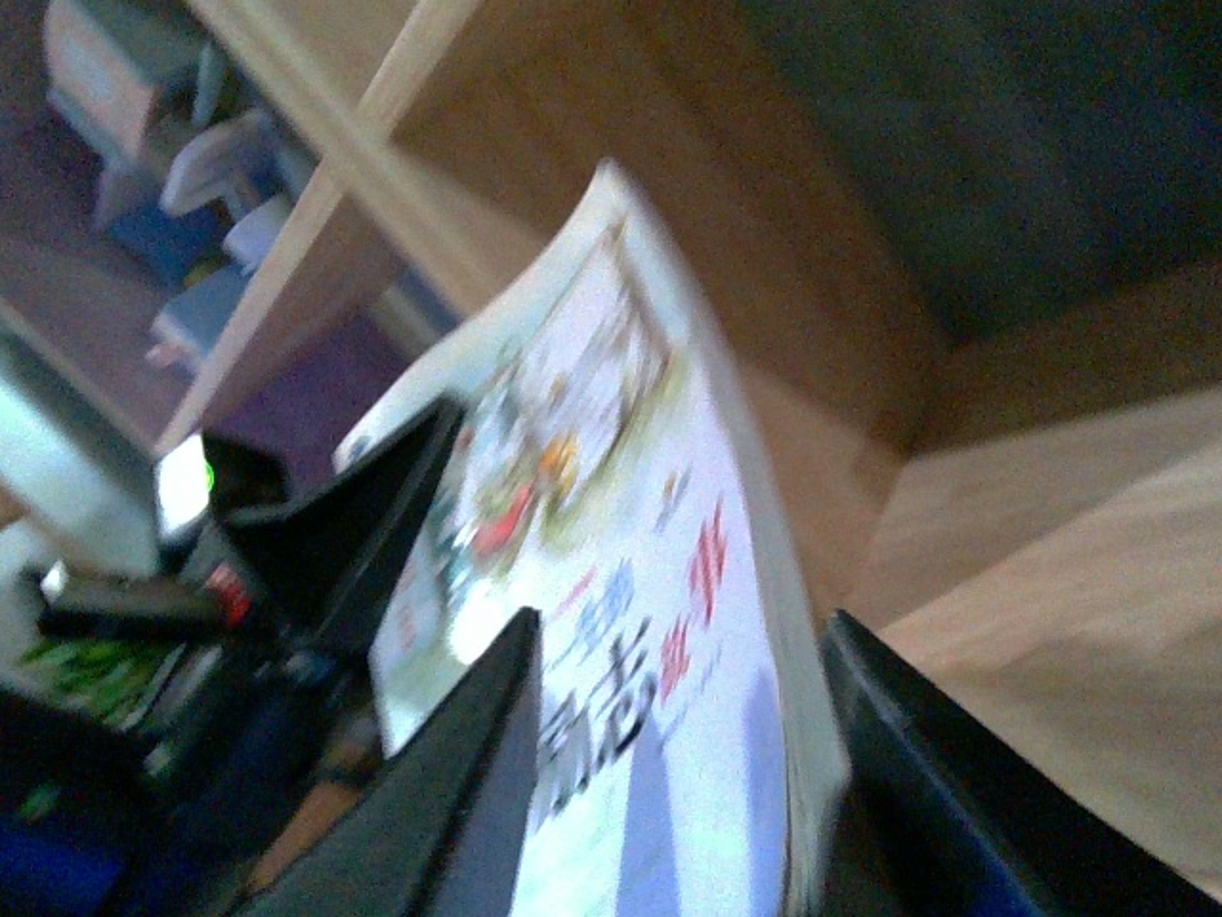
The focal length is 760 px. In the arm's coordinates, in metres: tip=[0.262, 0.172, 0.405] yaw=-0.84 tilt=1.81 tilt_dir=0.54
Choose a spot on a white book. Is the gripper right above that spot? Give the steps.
White book: pixel (638, 793)
Spot straight below the gripper: (735, 717)
Offset right in the picture ≈ -0.022 m
Offset up in the picture ≈ 0.010 m, ignoring height (the point only appears below the landing spot because of the viewpoint)
Picture right, in the arm's axes = (cos(yaw), sin(yaw)) = (cos(-0.84), sin(-0.84)) = (0.667, -0.745)
Picture up, in the arm's axes = (-sin(yaw), cos(yaw)) = (0.745, 0.667)
Move = offset right × picture right + offset up × picture up = -0.022 × (0.667, -0.745) + 0.010 × (0.745, 0.667) = (-0.007, 0.023) m
Target = tip + move = (0.262, 0.172) + (-0.007, 0.023) = (0.255, 0.195) m
Length of the move = √((-0.007)² + 0.023²) = 0.024 m
Lined up (within 0.02 m)? 0.024 ≥ 0.02, so no
